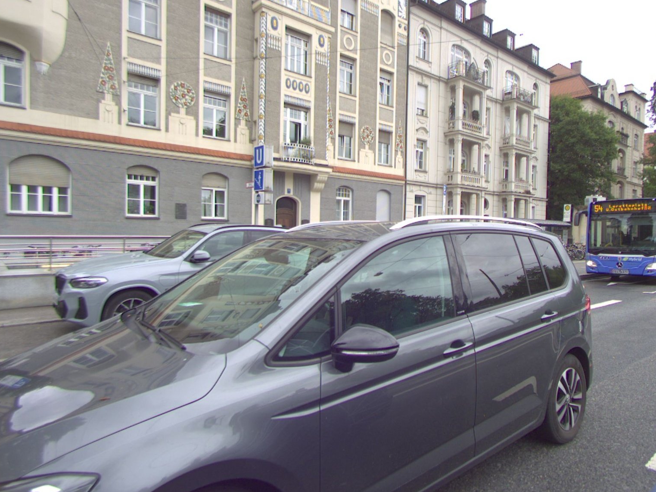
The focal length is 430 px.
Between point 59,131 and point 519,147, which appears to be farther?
point 519,147

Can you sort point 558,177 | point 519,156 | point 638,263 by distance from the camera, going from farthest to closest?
point 558,177 > point 519,156 > point 638,263

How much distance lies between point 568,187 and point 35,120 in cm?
4254

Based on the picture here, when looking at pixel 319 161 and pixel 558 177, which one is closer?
pixel 319 161

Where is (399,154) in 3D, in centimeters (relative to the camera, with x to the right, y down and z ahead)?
(476, -584, 2805)

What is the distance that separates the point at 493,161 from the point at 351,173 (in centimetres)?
1585

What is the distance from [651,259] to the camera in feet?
45.2

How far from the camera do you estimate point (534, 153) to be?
38942 millimetres

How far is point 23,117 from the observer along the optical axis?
16182 mm

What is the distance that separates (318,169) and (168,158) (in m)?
7.62

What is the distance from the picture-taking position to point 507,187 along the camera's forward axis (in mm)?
35208

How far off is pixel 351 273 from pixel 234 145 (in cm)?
1910

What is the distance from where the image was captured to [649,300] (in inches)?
394

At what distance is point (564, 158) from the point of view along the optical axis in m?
40.0

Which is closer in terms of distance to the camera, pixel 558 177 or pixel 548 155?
pixel 548 155

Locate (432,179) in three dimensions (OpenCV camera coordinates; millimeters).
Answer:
(7502, -4556, 30219)

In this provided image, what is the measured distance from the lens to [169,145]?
19128mm

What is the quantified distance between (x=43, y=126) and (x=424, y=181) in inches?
852

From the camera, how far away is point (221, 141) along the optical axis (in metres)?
20.7

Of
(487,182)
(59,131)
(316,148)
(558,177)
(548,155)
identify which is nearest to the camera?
(59,131)

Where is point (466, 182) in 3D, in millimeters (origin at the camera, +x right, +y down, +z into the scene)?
(10166, -4476, 30661)

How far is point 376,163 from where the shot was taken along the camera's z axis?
26792 millimetres

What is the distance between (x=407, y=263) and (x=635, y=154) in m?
68.3
